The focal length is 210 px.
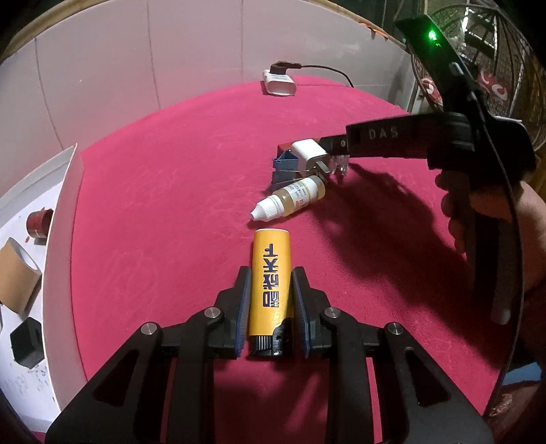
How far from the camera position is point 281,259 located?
0.122m

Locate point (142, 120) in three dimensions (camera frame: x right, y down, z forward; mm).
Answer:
(-217, -177, 278)

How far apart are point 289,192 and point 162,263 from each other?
102 millimetres

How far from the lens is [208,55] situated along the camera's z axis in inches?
11.45

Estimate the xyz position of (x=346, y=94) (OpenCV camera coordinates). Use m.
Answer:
(0.170, -0.290, 0.384)

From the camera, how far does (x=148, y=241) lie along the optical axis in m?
0.140

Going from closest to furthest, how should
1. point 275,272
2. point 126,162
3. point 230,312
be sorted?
1. point 230,312
2. point 275,272
3. point 126,162

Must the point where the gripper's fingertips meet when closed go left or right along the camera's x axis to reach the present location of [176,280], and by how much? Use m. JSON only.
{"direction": "left", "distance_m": 0.060}

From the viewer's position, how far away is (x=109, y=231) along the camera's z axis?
14.2 centimetres

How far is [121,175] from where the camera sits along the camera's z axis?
0.187 meters

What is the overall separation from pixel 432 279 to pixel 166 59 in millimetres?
465

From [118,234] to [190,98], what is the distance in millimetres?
316

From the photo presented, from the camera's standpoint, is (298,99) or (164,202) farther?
(298,99)

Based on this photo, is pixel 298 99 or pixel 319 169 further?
pixel 298 99

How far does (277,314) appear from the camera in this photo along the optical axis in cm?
10.3

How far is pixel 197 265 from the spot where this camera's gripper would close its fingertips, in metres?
0.048

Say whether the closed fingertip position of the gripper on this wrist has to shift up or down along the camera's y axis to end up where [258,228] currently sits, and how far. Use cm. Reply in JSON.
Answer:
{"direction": "up", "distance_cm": 3.2}

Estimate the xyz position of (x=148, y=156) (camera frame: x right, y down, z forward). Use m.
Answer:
(-0.141, -0.080, 0.208)

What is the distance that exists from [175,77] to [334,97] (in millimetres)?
314

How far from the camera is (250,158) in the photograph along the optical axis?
20.7cm

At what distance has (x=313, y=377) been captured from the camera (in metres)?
0.091

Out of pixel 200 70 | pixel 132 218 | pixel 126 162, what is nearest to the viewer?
pixel 132 218

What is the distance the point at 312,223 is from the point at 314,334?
0.098m

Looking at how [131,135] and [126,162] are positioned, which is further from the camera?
[131,135]

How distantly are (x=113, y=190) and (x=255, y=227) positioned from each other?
158 mm

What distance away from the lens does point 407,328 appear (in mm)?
106

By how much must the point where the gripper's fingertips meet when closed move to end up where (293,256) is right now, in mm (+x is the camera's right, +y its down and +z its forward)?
(16, -13, 10)
